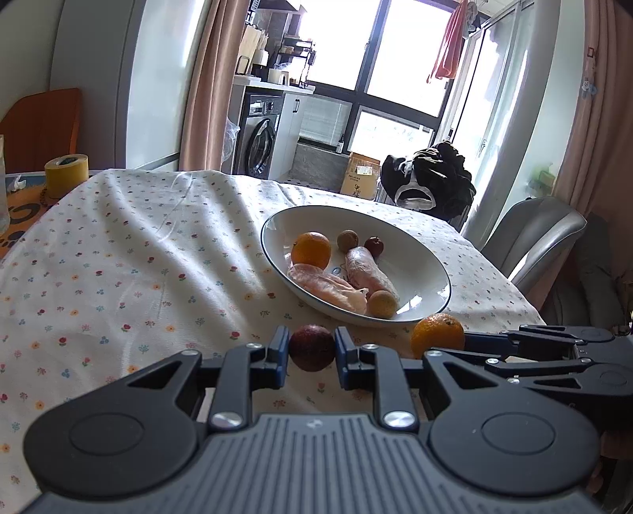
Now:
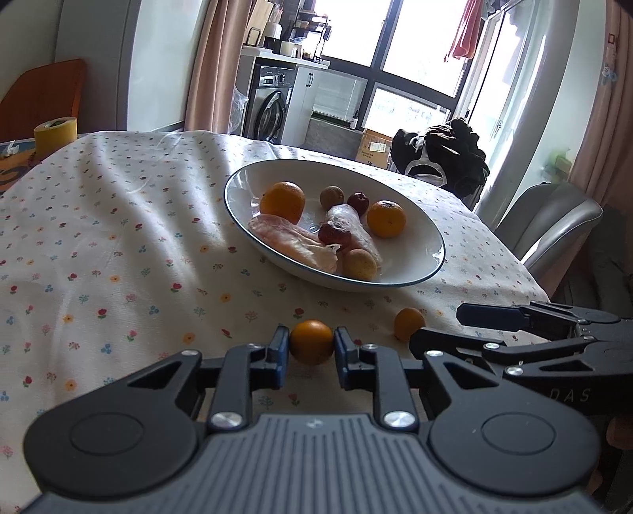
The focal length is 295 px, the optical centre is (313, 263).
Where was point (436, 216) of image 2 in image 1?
[435, 247]
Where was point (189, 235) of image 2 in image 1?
[231, 284]
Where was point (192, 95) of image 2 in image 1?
[187, 126]
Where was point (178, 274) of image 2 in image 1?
[232, 323]
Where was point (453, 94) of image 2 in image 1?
[436, 113]
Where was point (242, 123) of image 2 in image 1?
[234, 152]
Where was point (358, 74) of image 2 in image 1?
[343, 98]
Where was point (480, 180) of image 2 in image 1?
[467, 200]
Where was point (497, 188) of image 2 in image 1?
[483, 207]
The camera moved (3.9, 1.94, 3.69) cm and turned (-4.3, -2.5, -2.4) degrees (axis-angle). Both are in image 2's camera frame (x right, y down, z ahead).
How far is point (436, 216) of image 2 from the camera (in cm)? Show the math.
Same point in image 1: (435, 247)
Lens distortion: too large to triangulate
Estimated depth ≈ 40.5 cm
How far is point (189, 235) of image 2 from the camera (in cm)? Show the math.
Same point in image 1: (231, 284)
Lens distortion: too large to triangulate
Estimated depth ≈ 23.1 cm
